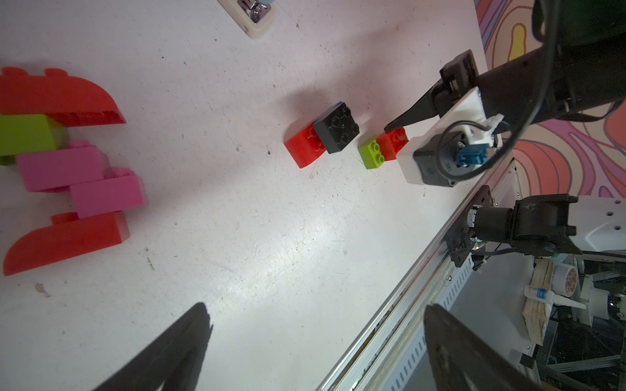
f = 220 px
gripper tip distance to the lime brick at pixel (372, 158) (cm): 22.2
